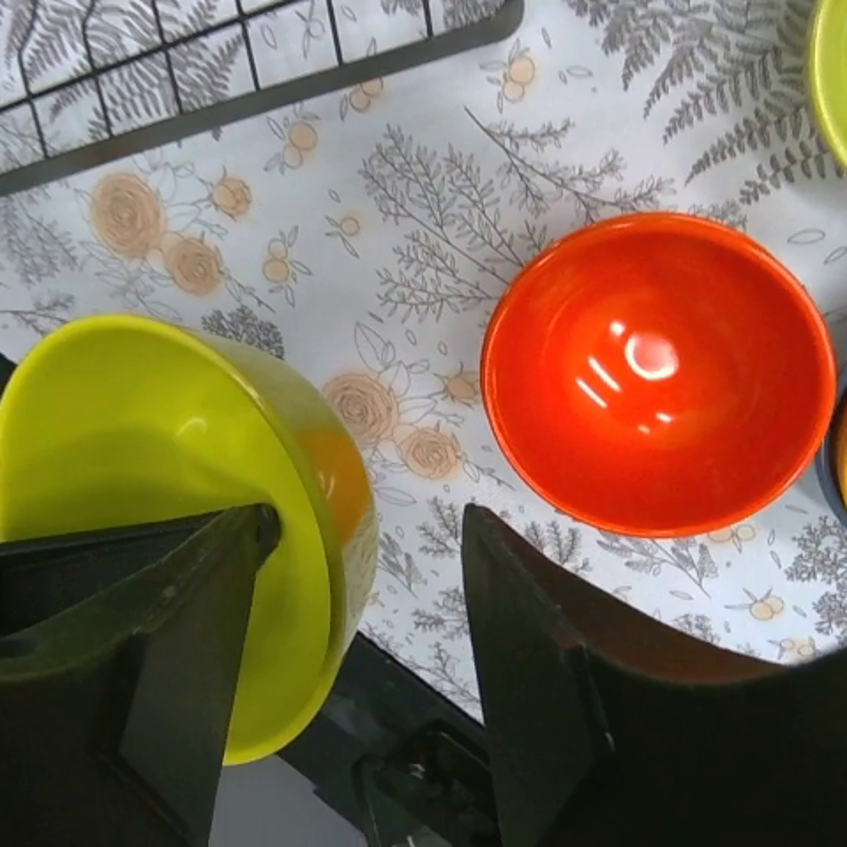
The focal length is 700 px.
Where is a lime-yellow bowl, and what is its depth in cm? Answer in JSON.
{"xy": [134, 419], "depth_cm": 20.4}
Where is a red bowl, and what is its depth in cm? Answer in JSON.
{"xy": [659, 380], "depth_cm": 27.3}
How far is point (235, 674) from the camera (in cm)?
12.3
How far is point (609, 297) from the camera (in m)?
0.27
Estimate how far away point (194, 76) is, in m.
0.30
